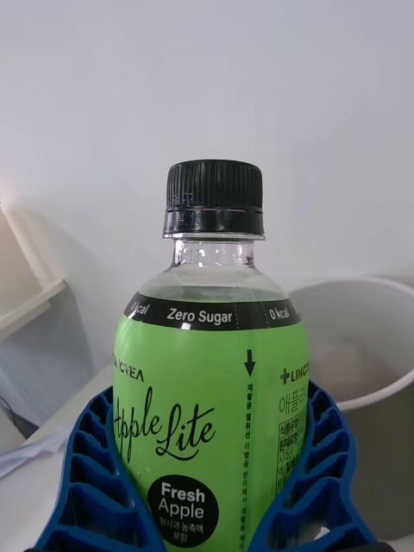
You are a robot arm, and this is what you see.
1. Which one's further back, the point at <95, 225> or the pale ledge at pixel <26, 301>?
pale ledge at pixel <26, 301>
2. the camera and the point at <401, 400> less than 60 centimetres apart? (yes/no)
Yes.
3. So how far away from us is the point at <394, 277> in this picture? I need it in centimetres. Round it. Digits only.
38
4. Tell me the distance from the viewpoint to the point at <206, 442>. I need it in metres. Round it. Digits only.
0.09
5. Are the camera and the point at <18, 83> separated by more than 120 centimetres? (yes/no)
No.
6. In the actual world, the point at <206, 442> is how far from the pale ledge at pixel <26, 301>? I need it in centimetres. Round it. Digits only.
71
